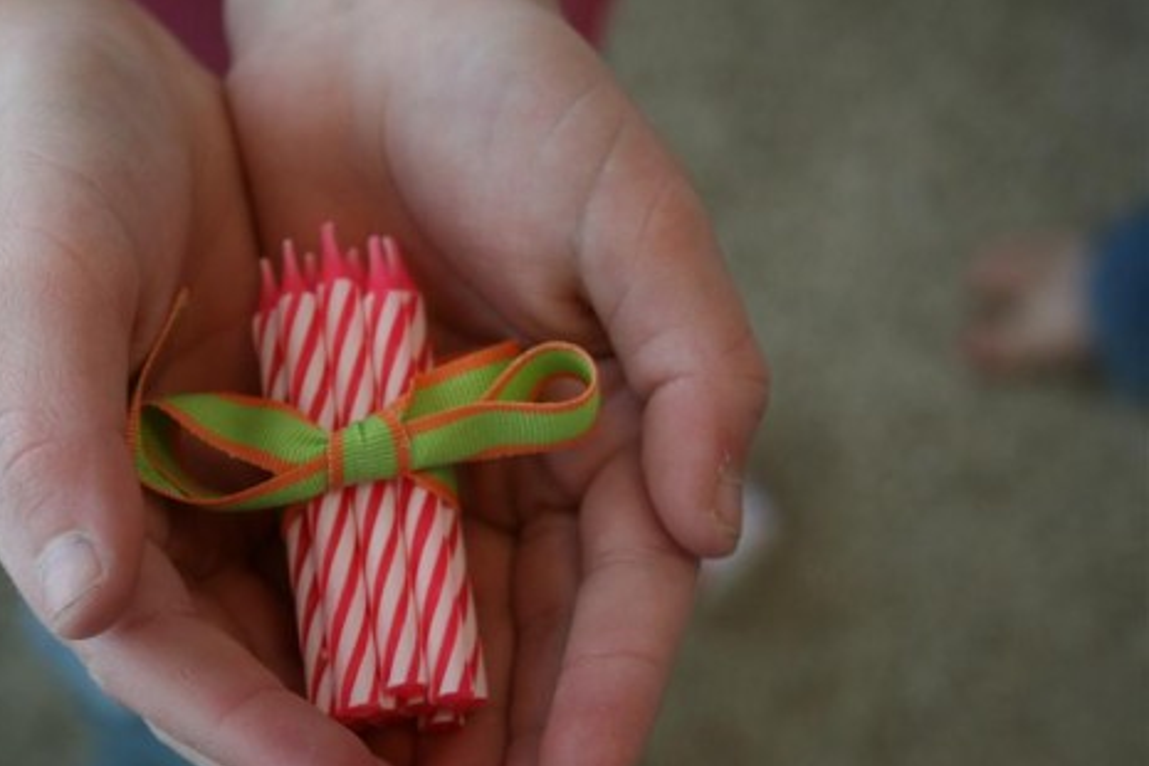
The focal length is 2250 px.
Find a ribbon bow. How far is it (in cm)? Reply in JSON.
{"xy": [384, 438], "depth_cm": 26.7}
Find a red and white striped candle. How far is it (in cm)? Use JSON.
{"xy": [369, 530], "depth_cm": 27.0}
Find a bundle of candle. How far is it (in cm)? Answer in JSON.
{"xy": [369, 470], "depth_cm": 26.8}
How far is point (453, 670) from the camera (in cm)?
26.4
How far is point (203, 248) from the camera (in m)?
0.29
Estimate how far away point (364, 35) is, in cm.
30.1
